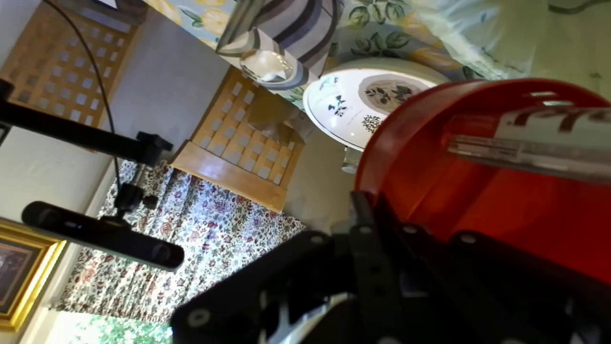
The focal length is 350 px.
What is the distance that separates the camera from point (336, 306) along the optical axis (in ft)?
0.309

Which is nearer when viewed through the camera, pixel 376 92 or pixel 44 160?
pixel 376 92

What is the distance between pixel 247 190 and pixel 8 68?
35.79 inches

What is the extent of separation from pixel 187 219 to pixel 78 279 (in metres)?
0.379

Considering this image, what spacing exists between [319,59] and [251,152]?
639 millimetres

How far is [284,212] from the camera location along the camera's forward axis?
1509mm

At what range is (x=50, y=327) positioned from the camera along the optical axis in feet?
3.425

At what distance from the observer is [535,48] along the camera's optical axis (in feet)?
0.853

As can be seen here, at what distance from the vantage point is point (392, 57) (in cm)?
59.0

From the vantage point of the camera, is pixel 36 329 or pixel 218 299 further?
pixel 36 329

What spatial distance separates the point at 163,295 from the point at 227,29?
101.2 cm

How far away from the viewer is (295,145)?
1.129 m

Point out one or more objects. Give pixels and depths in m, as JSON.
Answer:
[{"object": "bowl", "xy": [330, 121], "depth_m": 0.752}]

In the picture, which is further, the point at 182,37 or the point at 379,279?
the point at 182,37

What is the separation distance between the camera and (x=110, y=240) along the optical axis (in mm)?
370

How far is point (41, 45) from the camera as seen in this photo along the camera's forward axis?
1.220 metres

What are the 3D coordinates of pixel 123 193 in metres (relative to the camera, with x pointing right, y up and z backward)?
(-0.209, -0.023, -0.398)

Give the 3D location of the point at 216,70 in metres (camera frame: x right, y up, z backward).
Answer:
(-0.422, 0.477, -1.629)
